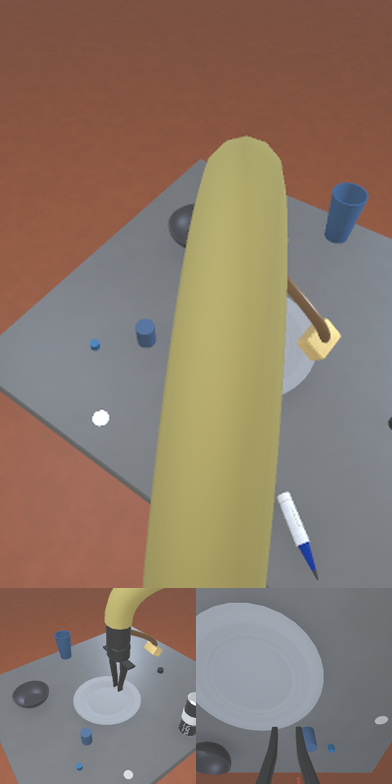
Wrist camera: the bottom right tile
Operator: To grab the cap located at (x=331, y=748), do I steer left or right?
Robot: Right.
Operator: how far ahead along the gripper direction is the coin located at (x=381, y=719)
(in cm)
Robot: The coin located at (x=381, y=719) is 9.5 centimeters ahead.
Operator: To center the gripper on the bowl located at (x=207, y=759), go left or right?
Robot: Left, judging by the image.
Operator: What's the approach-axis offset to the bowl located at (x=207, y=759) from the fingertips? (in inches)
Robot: The bowl located at (x=207, y=759) is 3.6 inches ahead.
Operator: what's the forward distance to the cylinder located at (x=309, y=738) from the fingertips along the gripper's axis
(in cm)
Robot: It's 7.0 centimeters.
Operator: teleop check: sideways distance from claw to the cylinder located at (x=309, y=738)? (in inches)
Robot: Maybe 1.9 inches right.
